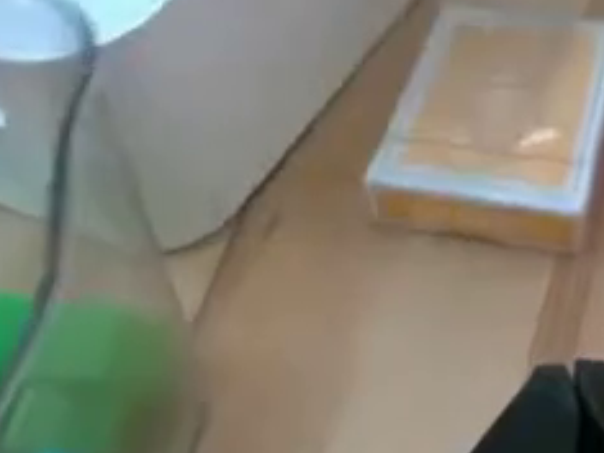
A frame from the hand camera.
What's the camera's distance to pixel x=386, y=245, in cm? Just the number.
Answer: 25.7
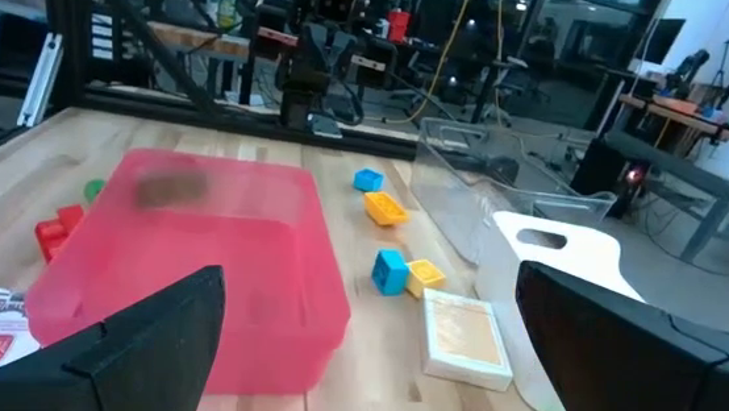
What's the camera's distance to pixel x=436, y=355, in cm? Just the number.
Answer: 33.6
